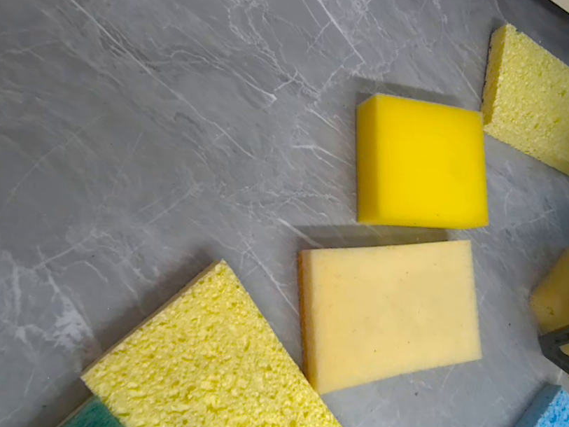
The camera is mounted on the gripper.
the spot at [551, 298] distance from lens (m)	0.319
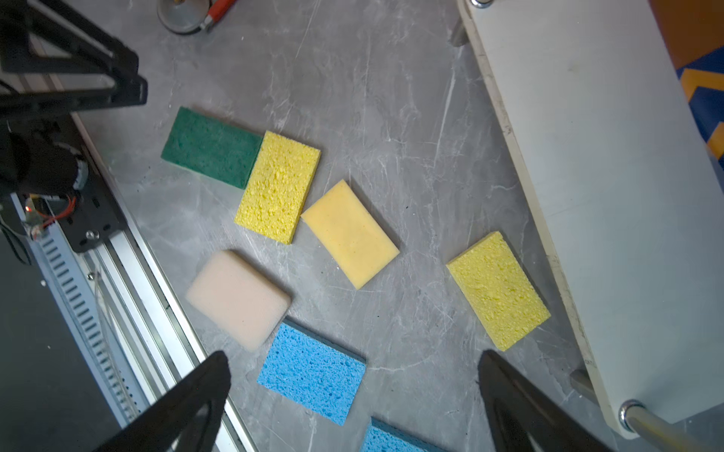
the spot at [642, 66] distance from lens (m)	0.294
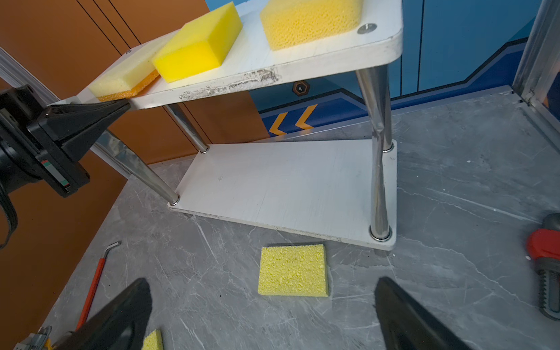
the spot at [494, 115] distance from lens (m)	0.480
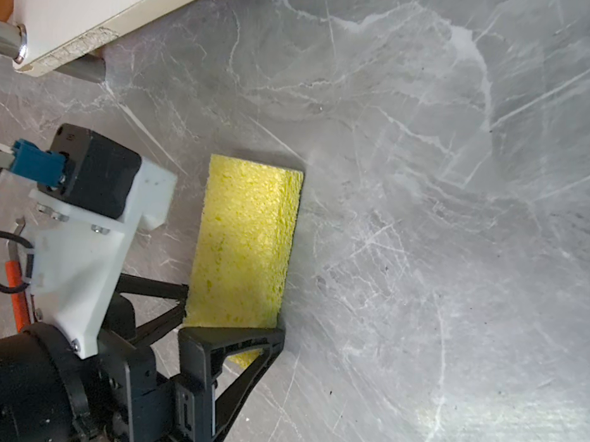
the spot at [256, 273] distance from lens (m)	0.277
